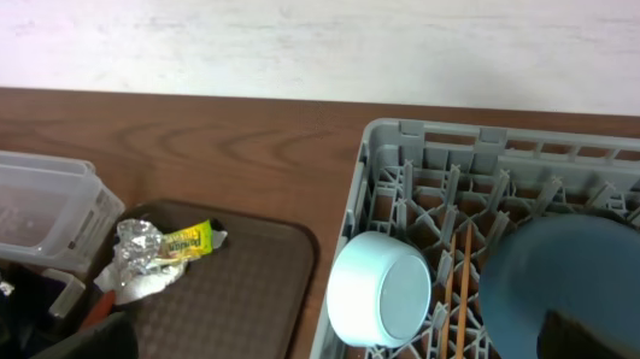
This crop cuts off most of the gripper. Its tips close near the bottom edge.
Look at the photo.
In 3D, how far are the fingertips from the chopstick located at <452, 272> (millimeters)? 386 mm
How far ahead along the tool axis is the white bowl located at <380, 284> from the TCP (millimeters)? 218 mm
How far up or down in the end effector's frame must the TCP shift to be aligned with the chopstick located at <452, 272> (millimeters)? 194 mm down
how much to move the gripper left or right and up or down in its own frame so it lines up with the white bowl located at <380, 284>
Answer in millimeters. 35 mm to the right / 145 mm down
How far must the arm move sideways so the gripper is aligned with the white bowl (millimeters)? 35 mm to the right
